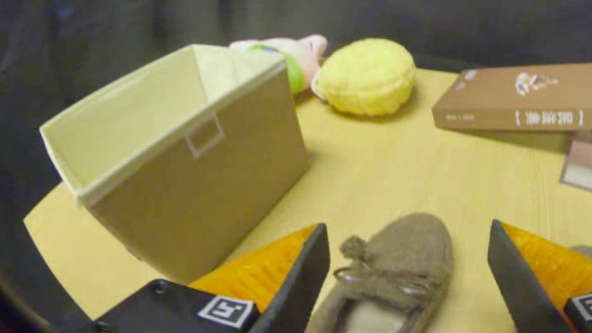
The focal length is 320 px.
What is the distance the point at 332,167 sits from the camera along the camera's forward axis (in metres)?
0.443

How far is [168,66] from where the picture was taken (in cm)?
43.1

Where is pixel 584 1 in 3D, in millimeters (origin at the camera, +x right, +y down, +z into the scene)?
(570, -379, 371)

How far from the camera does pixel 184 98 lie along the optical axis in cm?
46.8

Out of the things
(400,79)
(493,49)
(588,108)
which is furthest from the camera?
(493,49)

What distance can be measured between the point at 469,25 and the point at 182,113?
25.28 inches

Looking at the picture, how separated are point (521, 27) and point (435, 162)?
18.29 inches

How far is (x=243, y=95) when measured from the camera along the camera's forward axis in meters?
0.317

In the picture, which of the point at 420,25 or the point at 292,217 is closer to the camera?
the point at 292,217

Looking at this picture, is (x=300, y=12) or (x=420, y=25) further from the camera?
(x=300, y=12)

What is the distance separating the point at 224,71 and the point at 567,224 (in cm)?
48.2

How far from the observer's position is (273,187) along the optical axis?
0.407m

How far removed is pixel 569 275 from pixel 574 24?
70.8 cm

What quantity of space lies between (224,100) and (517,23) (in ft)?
2.118

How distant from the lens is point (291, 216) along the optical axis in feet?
1.298

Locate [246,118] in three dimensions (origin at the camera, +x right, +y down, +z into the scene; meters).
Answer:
(-0.053, -0.055, 0.333)

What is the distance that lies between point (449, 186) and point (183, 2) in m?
0.894

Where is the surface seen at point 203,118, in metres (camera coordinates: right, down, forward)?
(-0.087, -0.044, 0.286)

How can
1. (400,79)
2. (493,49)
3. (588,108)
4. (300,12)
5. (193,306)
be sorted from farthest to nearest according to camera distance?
(300,12) > (493,49) > (400,79) > (588,108) > (193,306)

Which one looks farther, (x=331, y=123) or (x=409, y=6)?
(x=409, y=6)

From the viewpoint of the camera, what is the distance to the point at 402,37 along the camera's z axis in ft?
2.349

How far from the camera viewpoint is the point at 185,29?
2.822 feet

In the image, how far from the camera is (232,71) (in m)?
0.411
